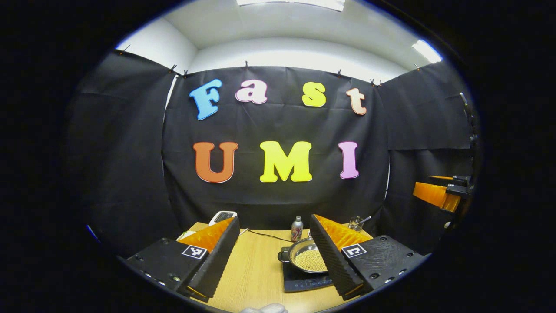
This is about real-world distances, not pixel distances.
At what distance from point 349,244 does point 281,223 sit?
0.877 m

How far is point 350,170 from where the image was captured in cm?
87.4

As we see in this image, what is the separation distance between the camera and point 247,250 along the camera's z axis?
1.800 ft

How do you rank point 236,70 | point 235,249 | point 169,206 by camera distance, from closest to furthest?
point 235,249, point 169,206, point 236,70

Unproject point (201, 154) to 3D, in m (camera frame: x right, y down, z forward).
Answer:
(-0.506, -0.027, 0.837)

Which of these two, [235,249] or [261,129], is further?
[261,129]

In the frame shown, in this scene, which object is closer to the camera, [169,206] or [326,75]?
[169,206]

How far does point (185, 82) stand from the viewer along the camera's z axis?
786mm

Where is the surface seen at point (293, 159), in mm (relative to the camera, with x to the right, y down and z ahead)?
(108, 6, 892)

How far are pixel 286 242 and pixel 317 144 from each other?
2.337ft

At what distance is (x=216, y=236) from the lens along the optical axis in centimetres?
9.0

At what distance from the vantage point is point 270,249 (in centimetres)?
56.2

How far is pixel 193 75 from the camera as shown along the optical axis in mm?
800

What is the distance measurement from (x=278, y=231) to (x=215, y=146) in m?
0.743

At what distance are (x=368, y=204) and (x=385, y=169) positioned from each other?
339 millimetres

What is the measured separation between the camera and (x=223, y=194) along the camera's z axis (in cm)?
85.6

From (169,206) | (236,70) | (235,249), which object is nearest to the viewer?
(235,249)

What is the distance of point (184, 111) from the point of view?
0.802 metres

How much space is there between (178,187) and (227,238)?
3.191ft

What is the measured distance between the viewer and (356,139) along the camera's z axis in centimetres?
87.4

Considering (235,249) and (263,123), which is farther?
(263,123)

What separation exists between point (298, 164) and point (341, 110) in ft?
1.846

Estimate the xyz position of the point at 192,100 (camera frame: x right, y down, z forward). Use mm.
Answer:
(-630, -492, 821)
